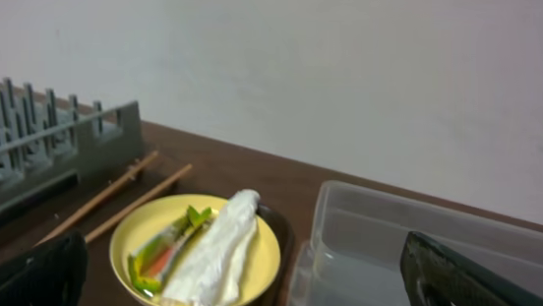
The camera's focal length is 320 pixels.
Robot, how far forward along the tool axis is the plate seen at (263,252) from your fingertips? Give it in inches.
8
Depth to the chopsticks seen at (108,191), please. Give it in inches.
17
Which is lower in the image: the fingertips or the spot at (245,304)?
the spot at (245,304)
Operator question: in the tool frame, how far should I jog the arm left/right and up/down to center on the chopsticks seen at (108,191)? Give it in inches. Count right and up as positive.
-7, -7
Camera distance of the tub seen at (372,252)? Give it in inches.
15
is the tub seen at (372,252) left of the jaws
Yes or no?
no
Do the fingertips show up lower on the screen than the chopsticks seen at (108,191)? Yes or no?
yes
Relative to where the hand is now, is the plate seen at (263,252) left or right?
right
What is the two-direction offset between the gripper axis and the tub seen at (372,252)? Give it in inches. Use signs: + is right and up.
6, -8
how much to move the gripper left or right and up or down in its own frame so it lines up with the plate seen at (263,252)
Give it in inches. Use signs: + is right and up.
1, -8
